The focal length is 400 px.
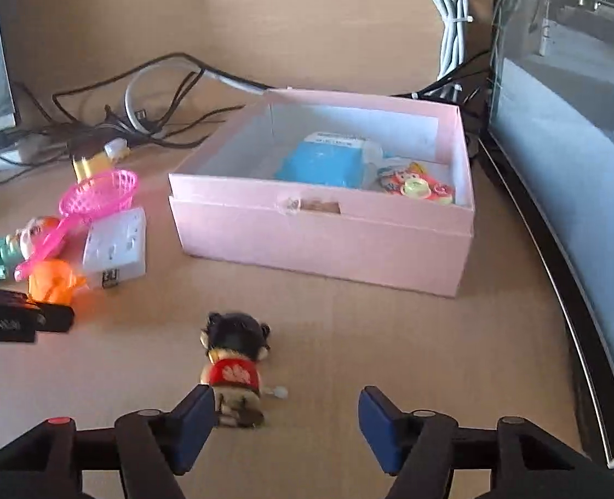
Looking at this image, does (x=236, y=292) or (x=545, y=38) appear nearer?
(x=236, y=292)

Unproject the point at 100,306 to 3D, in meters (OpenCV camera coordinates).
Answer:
(-0.144, 0.037, 0.258)

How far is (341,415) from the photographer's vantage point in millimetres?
193

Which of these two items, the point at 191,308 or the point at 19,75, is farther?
the point at 19,75

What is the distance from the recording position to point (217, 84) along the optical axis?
47.8 centimetres

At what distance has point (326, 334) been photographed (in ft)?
0.769

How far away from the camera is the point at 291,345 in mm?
228

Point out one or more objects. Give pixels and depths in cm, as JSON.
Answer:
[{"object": "black-haired figurine", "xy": [237, 366], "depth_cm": 19.2}]

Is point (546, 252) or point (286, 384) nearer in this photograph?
point (286, 384)

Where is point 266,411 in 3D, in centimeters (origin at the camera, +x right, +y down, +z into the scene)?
(-2.0, 8.2, 19.5)

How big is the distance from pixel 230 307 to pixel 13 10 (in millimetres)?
564

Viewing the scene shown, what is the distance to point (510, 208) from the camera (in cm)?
33.2

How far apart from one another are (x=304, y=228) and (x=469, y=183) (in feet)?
0.349

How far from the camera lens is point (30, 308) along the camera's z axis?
6.67 inches

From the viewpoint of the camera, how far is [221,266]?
286 mm

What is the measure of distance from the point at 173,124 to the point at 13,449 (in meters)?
0.516

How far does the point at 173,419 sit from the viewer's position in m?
0.087

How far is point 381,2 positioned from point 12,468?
1.607ft
